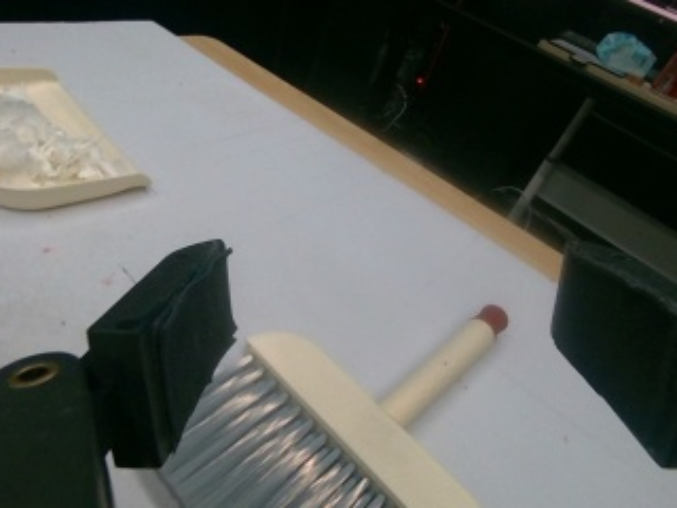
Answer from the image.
Which is closer to where the photo was taken from, the spot at 286,352 or the spot at 392,466?
spot at 392,466

What is the direct line distance between the spot at 477,312 and the spot at 183,212 in inches?
9.3

Which sits in front relative to the camera, the spot at 381,58 or the spot at 477,312?
spot at 477,312

At what distance from the camera does the spot at 153,58 appear in inches?
20.9

I need to know which of the spot at 183,212 and the spot at 392,142 is farther from the camera.
spot at 392,142

Judging from the image, how far is the spot at 381,58 from the spot at 153,58 in inches?
52.2

